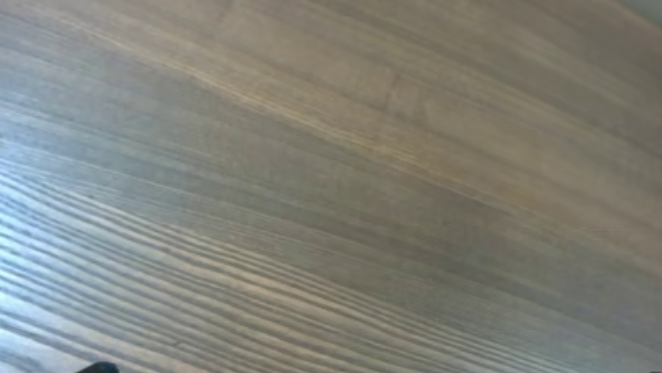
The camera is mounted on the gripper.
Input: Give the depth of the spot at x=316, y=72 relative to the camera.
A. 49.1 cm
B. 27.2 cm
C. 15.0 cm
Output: A.
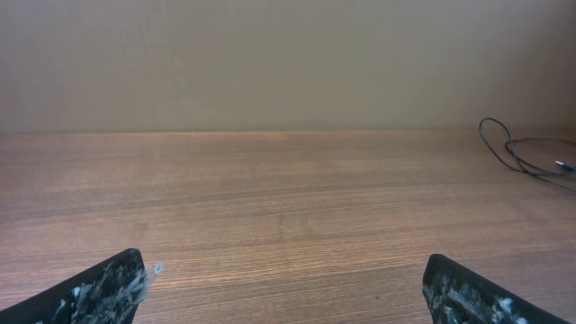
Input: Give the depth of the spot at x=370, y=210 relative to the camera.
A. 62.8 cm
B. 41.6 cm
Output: B.
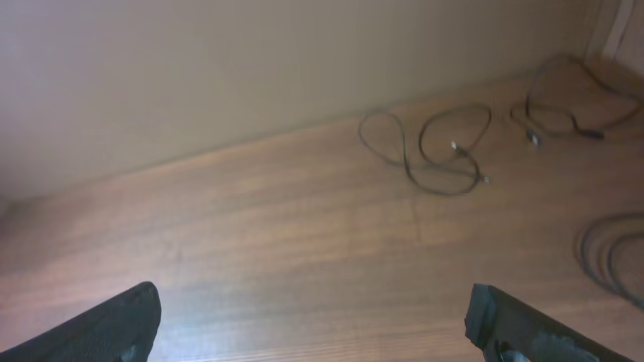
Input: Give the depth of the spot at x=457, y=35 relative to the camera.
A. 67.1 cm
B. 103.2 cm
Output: A.
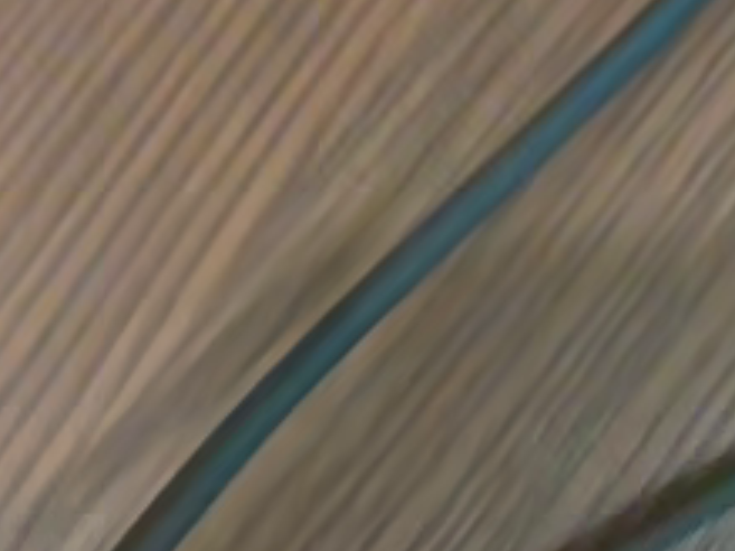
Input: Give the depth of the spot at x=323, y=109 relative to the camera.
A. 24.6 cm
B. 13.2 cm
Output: B.
